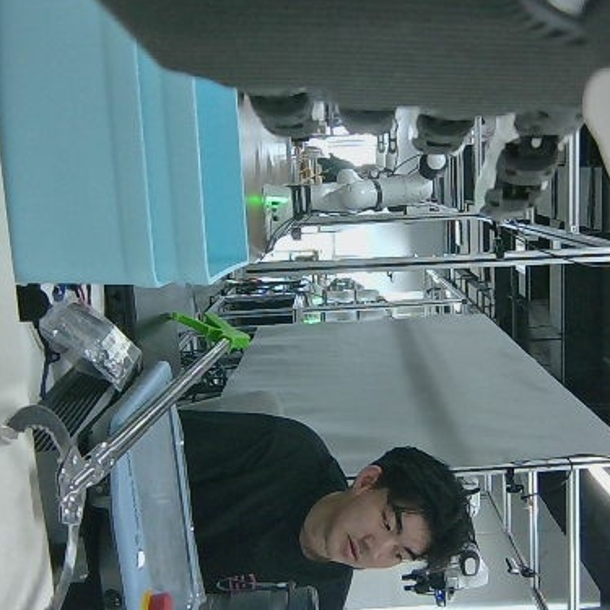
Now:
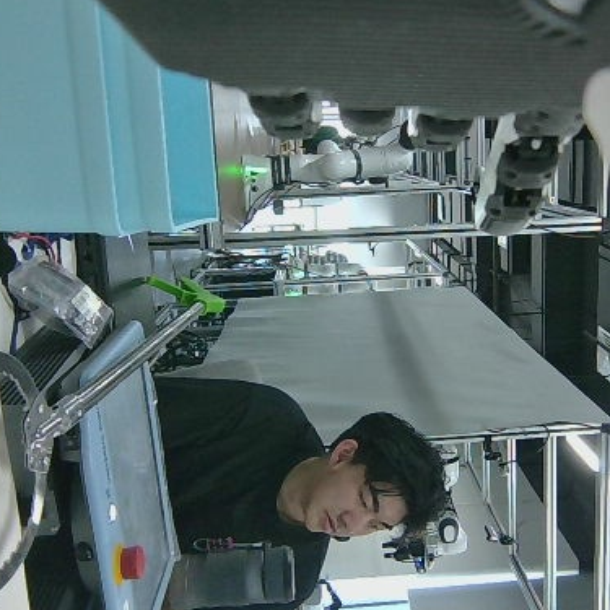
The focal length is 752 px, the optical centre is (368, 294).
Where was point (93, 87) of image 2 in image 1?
[132, 141]
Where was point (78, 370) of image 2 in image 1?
[108, 414]
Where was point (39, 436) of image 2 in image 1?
[73, 488]
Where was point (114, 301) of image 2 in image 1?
[141, 339]
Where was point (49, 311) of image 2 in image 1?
[79, 353]
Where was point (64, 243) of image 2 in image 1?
[94, 284]
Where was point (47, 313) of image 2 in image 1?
[77, 354]
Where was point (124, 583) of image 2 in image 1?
out of view
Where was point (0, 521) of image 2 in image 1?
[33, 575]
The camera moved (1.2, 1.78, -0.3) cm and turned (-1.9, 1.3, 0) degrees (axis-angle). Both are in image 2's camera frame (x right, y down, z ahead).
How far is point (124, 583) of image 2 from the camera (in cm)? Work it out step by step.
Match in image 1: out of view, so can't triangulate
Depth by eye ≈ 67.0 cm
